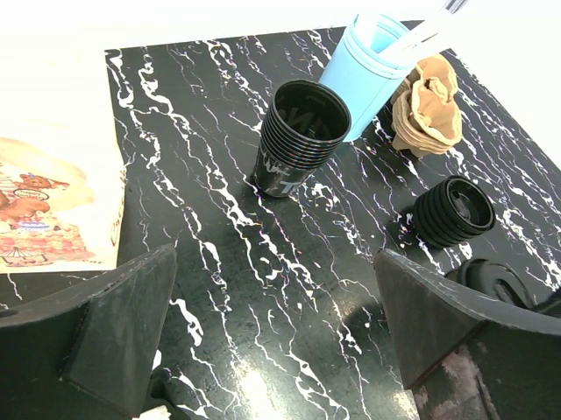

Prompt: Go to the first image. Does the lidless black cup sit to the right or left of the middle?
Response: right

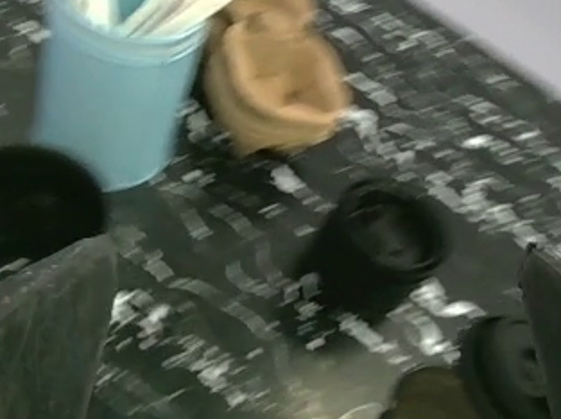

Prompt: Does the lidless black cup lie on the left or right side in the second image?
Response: right

